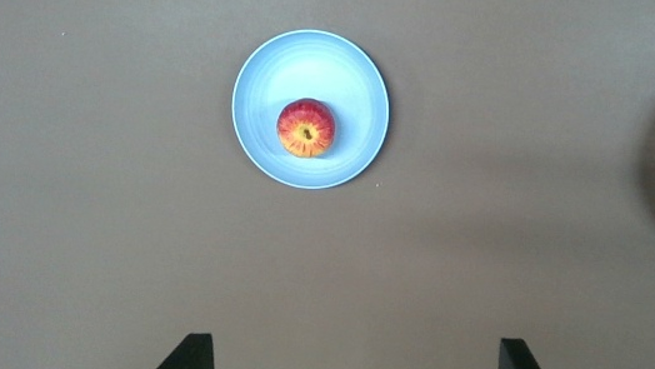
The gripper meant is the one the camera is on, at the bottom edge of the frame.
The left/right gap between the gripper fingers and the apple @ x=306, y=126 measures 8.7 cm left.
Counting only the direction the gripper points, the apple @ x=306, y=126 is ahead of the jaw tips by 42.2 cm.
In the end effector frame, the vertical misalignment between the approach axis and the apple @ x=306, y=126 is 9.2 cm up.
